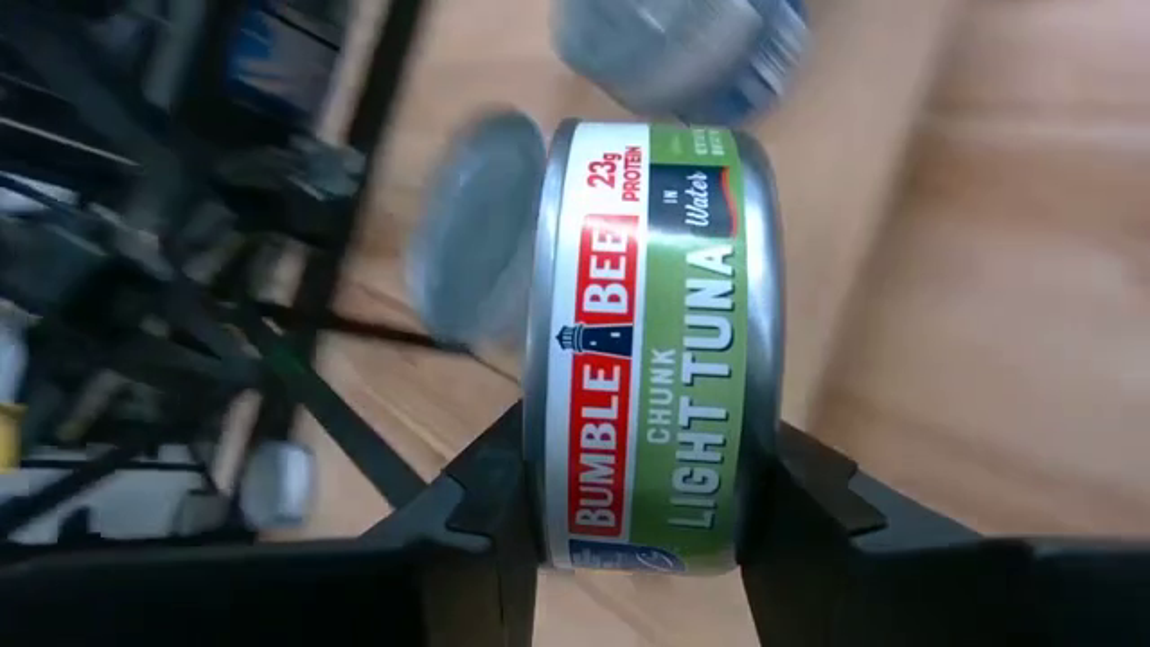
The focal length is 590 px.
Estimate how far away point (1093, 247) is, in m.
0.201
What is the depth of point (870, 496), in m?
0.068
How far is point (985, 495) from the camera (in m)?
0.209
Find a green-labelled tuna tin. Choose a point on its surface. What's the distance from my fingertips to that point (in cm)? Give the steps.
Where the fingertips would meet: pixel (642, 424), depth: about 10.9 cm
Green-labelled tuna tin: pixel (656, 342), depth: about 7.6 cm
Ahead = object depth - fingertip depth = 7.6 - 10.9 = -3.3 cm
Right of the fingertips: about -0.1 cm
Down from the fingertips: about -1.6 cm
Distance = sqrt(ahead^2 + right^2 + down^2) = sqrt((-3.3)^2 + (-0.1)^2 + (-1.6)^2) = 3.7 cm
